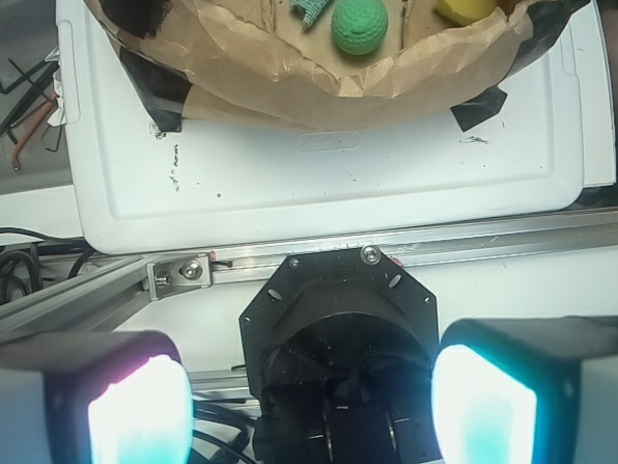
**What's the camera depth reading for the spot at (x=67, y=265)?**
30.4 cm.

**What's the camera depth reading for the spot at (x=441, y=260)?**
28.4 cm.

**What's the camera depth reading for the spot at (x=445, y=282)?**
28.5 cm.

